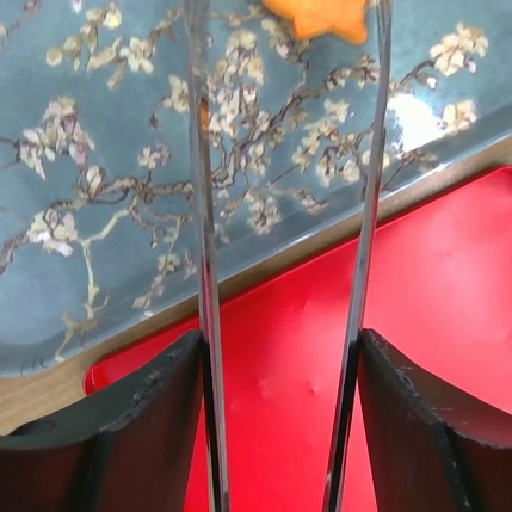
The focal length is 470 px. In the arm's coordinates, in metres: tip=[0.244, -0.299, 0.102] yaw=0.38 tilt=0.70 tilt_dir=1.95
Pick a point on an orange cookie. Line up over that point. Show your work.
Orange cookie: pixel (314, 14)
Going straight down, the gripper lands at: (282, 289)
Gap right in the picture ≈ 0.014 m
Gap up in the picture ≈ 0.122 m
Picture right, in the arm's axes = (cos(yaw), sin(yaw)) = (cos(0.38), sin(0.38)) = (0.929, 0.371)
Picture up, in the arm's axes = (-sin(yaw), cos(yaw)) = (-0.371, 0.929)
Move = gap right × picture right + gap up × picture up = 0.014 × (0.929, 0.371) + 0.122 × (-0.371, 0.929) = (-0.032, 0.119) m
Target = tip + move = (0.244, -0.299) + (-0.032, 0.119) = (0.212, -0.180) m
Length of the move = √((-0.032)² + 0.119²) = 0.123 m
Lined up before the move (within 0.02 m)? 0.123 ≥ 0.02, so no
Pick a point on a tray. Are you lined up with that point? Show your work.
Tray: pixel (25, 267)
Going straight down, the gripper lands at: (282, 289)
Gap right in the picture ≈ -0.131 m
Gap up in the picture ≈ 0.012 m
Picture right, in the arm's axes = (cos(yaw), sin(yaw)) = (cos(0.38), sin(0.38)) = (0.929, 0.371)
Picture up, in the arm's axes = (-sin(yaw), cos(yaw)) = (-0.371, 0.929)
Move = gap right × picture right + gap up × picture up = -0.131 × (0.929, 0.371) + 0.012 × (-0.371, 0.929) = (-0.126, -0.037) m
Target = tip + move = (0.244, -0.299) + (-0.126, -0.037) = (0.118, -0.336) m
Length of the move = √((-0.126)² + (-0.037)²) = 0.131 m
Lined up (within 0.02 m)? 0.131 ≥ 0.02, so no
